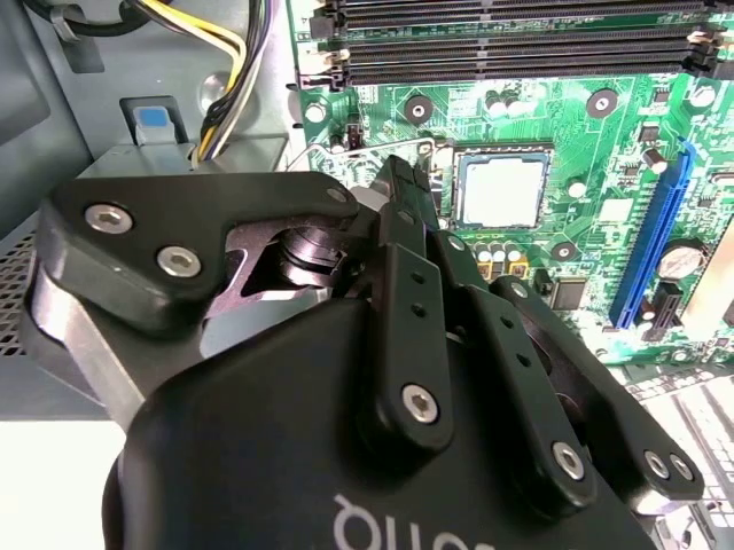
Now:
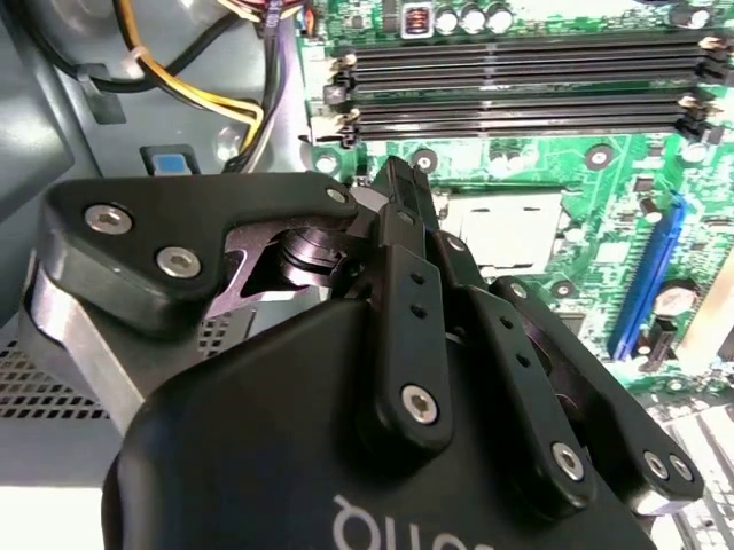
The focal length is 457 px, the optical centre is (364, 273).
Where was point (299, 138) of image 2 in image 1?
[287, 86]
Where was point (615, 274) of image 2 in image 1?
[618, 234]
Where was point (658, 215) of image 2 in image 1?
[664, 165]
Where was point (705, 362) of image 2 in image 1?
[711, 329]
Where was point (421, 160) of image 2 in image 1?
[415, 109]
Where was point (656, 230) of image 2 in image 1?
[661, 184]
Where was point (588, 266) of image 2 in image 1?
[591, 225]
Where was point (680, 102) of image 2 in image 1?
[689, 38]
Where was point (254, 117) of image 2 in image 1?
[236, 50]
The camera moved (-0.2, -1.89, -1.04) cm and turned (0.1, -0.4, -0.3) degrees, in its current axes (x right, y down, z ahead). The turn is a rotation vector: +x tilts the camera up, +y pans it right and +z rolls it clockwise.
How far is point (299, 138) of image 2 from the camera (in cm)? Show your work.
In image 1: (287, 86)
Lens distortion: small
Corrected for the turn = (287, 86) rotated by (-0.1, 0.4, 0.3) degrees = (291, 87)
Shift in y = 87 - 138 = -51 px
Pixels from centre = 87 - 273 = -186 px
Depth = (focal length · move down - pixels from centre · move ahead) / shift = (457 · (-1.89) - (-186) · (-1.04)) / (-51) = (-863.73 - 193.44) / (-51) = -1057.17 / (-51) = 20.7 cm
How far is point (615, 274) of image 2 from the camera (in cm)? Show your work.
In image 1: (618, 234)
Lens distortion: small
Corrected for the turn = (618, 234) rotated by (-0.1, 0.4, 0.3) degrees = (622, 236)
Shift in y = 236 - 274 = -38 px
Pixels from centre = 236 - 273 = -37 px
Depth = (focal length · move down - pixels from centre · move ahead) / shift = (457 · (-1.89) - (-37) · (-1.04)) / (-38) = (-863.73 - 38.48) / (-38) = -902.21 / (-38) = 23.7 cm
